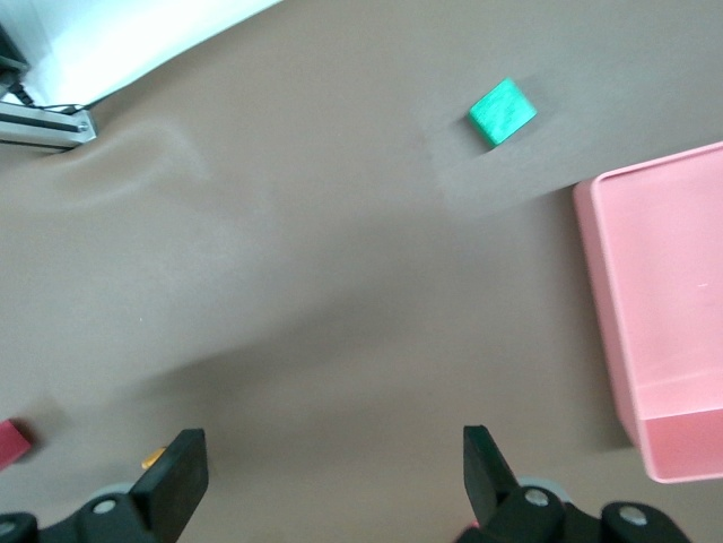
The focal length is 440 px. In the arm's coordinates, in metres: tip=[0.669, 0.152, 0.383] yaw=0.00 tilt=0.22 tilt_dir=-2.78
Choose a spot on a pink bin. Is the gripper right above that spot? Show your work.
Pink bin: at (609, 329)
Spot straight below the gripper: (418, 259)
Offset right in the picture ≈ 0.218 m
Offset up in the picture ≈ -0.070 m
Picture right, in the arm's axes = (cos(yaw), sin(yaw)) = (cos(0.00), sin(0.00)) = (1.000, 0.000)
Picture up, in the arm's axes = (-sin(yaw), cos(yaw)) = (0.000, 1.000)
Move = offset right × picture right + offset up × picture up = 0.218 × (1.000, 0.000) + (-0.070) × (0.000, 1.000) = (0.218, -0.070) m
Goal = tip + move = (0.669, 0.152) + (0.218, -0.070) = (0.887, 0.082) m
Length of the move = √(0.218² + (-0.070)²) = 0.229 m
Lined up (within 0.02 m)? 0.229 ≥ 0.02, so no
